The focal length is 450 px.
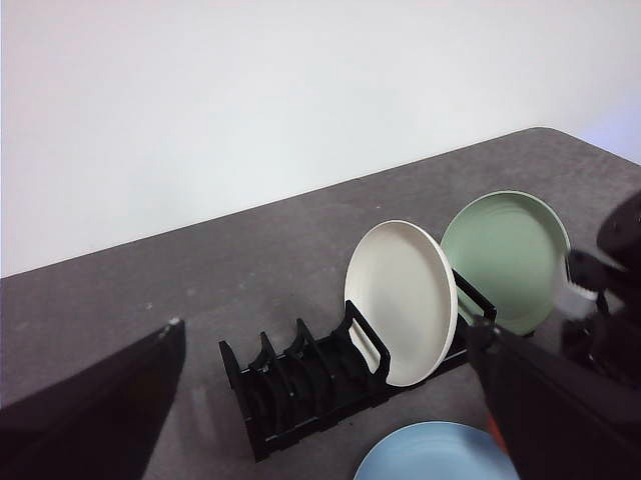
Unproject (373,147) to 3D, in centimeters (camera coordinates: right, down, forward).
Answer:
(9.7, -20.2, 98.1)

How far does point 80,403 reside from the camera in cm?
7.6

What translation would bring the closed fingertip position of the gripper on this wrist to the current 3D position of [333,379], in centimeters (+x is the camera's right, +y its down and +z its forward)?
(0.6, 12.9, 37.5)

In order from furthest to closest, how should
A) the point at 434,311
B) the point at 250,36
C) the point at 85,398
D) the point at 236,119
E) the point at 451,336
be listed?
1. the point at 236,119
2. the point at 250,36
3. the point at 434,311
4. the point at 451,336
5. the point at 85,398

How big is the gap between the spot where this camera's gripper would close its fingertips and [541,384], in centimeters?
6.2

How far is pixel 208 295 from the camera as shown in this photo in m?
0.733

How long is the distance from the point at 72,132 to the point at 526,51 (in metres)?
0.912

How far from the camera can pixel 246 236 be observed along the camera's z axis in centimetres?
86.0

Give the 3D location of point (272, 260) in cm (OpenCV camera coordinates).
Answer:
(-9.7, 3.5, 79.7)

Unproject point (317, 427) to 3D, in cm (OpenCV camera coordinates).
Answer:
(-1.2, 21.7, 52.9)

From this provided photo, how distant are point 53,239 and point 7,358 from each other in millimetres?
231

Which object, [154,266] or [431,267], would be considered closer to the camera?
[431,267]

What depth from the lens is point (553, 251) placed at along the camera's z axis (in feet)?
1.833

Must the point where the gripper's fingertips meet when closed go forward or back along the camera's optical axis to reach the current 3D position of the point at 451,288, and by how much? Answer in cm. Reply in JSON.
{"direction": "forward", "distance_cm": 34.9}

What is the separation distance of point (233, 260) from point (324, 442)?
0.378 m

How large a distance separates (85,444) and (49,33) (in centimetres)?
75.5

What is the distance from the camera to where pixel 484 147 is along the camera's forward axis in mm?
1081

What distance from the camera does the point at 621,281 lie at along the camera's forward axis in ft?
1.081

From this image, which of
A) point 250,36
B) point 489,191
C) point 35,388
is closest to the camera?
point 35,388

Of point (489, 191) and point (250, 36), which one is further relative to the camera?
point (489, 191)

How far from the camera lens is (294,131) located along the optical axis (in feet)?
2.905

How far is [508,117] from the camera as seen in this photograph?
3.561 feet

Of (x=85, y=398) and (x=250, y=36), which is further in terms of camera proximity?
(x=250, y=36)

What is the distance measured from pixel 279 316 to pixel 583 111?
97.7cm

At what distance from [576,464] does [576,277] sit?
1.146ft

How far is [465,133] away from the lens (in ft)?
3.487

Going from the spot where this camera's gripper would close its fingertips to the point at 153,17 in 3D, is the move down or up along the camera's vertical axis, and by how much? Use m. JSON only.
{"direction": "up", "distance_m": 0.362}
